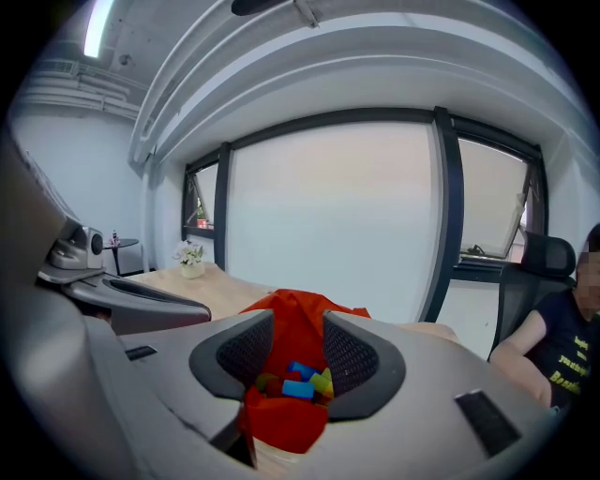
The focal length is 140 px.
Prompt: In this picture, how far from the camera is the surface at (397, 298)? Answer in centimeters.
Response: Depth: 68.5 centimeters.

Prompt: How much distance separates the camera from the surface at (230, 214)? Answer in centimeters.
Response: 120.4 centimeters or so.

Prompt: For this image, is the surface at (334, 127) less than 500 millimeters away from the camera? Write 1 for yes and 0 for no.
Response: 0

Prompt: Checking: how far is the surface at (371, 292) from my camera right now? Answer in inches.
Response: Estimated at 29.4 inches.

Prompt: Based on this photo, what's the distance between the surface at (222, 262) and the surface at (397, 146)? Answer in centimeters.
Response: ~159.6 centimeters

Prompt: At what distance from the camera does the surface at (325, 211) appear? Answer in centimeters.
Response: 83.0 centimeters.

